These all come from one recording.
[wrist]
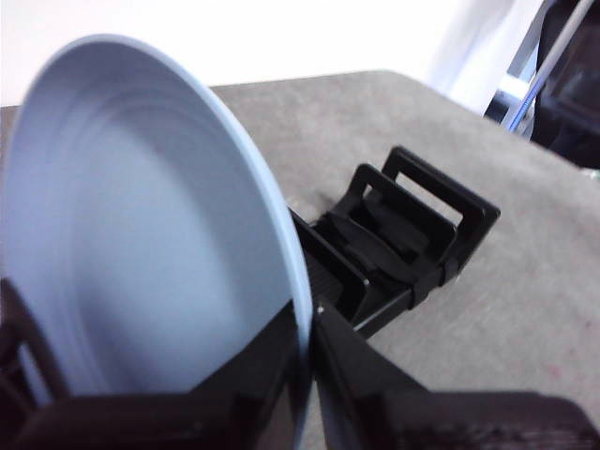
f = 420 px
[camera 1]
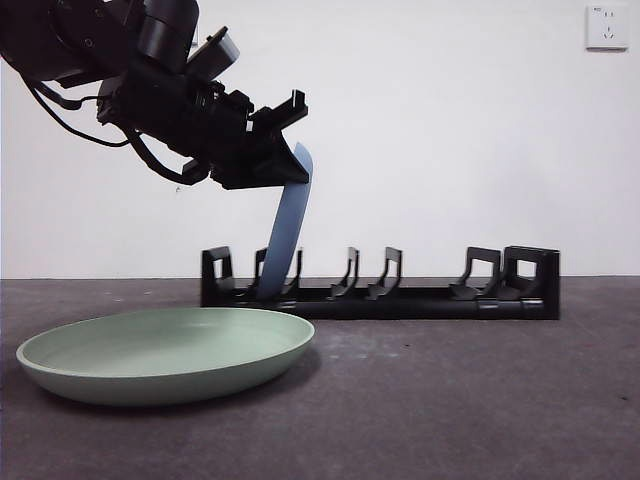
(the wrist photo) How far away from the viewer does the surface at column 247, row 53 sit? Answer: Estimated at 63.1 cm.
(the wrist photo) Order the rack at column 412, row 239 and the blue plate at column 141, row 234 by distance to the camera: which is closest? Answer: Looks like the blue plate.
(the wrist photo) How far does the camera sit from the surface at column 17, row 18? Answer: Looks like 40.7 cm.
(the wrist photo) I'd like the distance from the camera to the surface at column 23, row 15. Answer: I'd estimate 41.0 cm.
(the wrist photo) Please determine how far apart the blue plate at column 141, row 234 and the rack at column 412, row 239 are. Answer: Somewhere around 25.6 cm.
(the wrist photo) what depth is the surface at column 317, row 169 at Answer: I'd estimate 51.9 cm.
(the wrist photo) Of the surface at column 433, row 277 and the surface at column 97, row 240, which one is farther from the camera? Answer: The surface at column 433, row 277 is further away.
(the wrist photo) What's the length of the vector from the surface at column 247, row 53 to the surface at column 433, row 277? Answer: Straight line: 44.2 cm.
